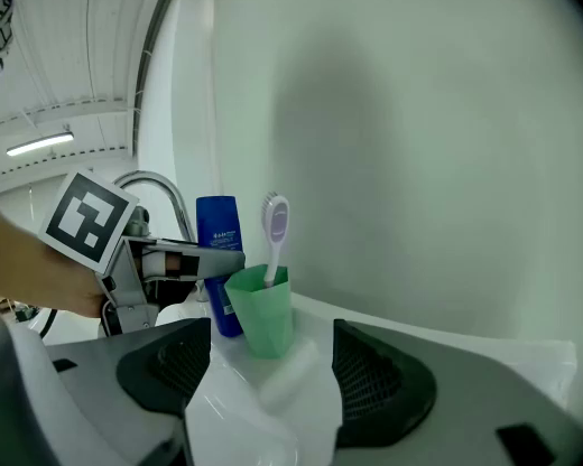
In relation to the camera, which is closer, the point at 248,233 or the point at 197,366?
the point at 197,366

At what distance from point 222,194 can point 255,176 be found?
0.196m

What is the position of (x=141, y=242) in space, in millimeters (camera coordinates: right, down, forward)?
(-122, 7, 107)

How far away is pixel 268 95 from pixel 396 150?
0.320 meters

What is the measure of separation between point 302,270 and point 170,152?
562 millimetres

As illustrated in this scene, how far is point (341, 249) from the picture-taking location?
0.317m

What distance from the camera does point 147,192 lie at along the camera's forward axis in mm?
1077

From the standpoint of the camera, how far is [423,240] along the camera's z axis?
0.736 feet

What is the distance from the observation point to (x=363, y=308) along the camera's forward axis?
304mm

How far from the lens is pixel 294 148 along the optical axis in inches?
13.31

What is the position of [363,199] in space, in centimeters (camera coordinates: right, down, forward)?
(12.0, -5.5, 27.2)

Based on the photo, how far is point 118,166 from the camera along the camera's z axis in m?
2.361

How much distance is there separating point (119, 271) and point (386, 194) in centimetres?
33.3

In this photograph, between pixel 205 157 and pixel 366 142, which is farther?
pixel 205 157

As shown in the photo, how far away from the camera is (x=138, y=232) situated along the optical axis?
0.371ft

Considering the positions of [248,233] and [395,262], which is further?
[248,233]

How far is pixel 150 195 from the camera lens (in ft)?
3.507

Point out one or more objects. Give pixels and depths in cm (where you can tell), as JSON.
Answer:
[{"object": "toothbrush", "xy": [275, 229]}, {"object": "bottle", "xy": [219, 222], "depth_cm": 17.7}, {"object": "green cup", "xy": [260, 308]}]
